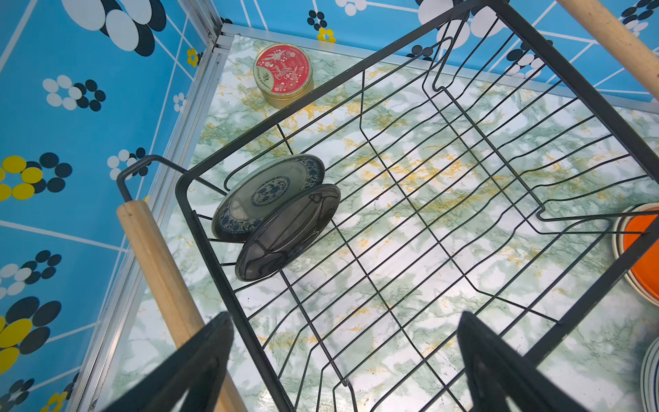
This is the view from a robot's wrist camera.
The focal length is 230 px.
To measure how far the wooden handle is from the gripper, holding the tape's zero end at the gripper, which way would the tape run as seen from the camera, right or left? Left.
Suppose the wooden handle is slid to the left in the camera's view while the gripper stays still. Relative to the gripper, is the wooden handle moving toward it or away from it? Away from it.
